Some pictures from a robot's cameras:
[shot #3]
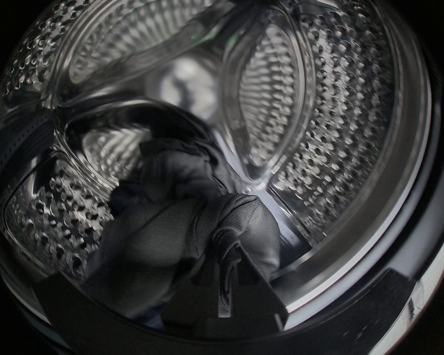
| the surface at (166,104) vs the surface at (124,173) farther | surface at (124,173) |
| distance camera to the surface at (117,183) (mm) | 212 |
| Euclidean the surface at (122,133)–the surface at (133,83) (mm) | 81 |
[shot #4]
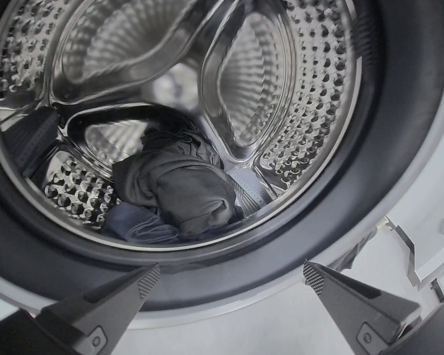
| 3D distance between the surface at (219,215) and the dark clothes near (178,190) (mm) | 63 |
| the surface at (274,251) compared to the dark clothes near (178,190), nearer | surface at (274,251) |
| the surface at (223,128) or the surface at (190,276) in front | surface at (190,276) |
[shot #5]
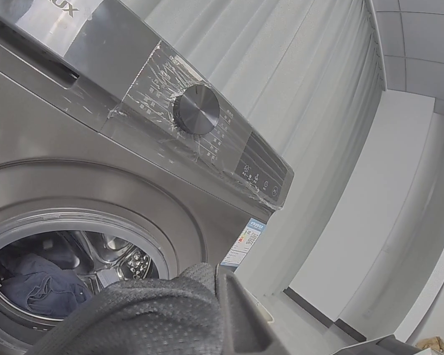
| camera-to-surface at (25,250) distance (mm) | 448 |
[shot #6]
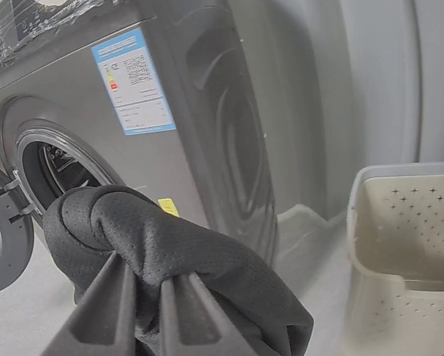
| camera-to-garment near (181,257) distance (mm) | 83 |
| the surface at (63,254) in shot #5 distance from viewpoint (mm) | 533 |
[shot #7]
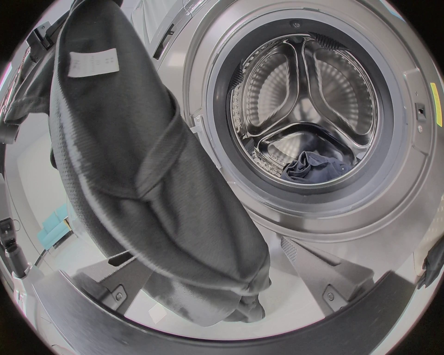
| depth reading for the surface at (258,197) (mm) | 248 |
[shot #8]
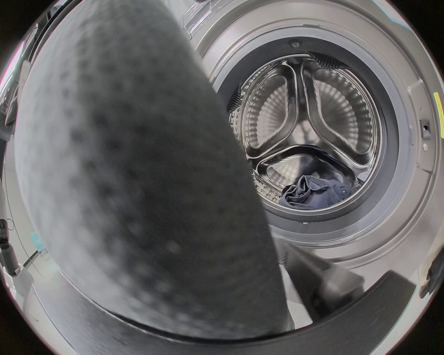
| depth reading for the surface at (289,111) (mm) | 334 |
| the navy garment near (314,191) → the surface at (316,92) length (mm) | 297 |
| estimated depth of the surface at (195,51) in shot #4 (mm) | 209 |
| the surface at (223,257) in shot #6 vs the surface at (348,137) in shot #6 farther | surface at (348,137) in shot #6 |
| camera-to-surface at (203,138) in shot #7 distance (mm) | 275 |
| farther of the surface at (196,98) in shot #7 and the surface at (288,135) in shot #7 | surface at (288,135) in shot #7 |
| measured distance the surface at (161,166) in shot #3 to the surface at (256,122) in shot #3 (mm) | 176 |
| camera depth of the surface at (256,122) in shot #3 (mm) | 204 |
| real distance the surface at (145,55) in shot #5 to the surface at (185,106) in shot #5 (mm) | 70 |
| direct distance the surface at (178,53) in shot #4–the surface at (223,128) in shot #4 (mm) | 173 |
